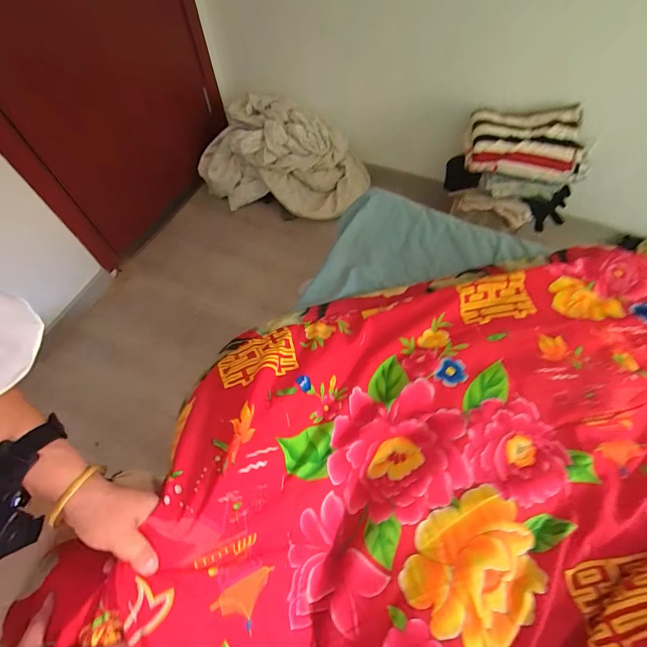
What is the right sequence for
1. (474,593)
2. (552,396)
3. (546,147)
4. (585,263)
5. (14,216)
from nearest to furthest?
(474,593) < (552,396) < (585,263) < (14,216) < (546,147)

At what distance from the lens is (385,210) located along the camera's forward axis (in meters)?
0.907

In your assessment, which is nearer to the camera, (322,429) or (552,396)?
(322,429)

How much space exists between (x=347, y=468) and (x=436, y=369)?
10.03 inches

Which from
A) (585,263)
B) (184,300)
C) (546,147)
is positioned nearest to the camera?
(585,263)

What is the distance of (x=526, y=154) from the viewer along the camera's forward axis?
1.047m

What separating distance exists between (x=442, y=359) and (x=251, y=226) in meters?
1.042

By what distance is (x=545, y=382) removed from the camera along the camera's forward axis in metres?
0.657

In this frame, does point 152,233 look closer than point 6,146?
No

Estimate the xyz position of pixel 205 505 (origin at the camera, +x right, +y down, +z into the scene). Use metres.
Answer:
(-0.132, 0.203, 0.385)

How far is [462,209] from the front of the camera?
1.213m

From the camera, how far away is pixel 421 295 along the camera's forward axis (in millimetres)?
767

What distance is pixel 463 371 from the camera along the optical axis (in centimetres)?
67.1

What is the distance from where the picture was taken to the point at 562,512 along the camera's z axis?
56.3 centimetres

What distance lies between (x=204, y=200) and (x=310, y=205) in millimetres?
455

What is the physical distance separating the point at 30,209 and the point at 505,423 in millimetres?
1231

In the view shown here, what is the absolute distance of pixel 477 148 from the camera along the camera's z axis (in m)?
1.052

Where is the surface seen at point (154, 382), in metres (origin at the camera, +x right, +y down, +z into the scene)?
(-0.579, 0.203, 1.176)

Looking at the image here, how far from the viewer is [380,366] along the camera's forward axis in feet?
2.266

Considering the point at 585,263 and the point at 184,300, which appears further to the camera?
the point at 184,300

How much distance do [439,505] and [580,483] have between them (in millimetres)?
260

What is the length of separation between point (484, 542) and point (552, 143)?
3.613 ft

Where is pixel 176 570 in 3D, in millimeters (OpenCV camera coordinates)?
(-151, 252, 352)
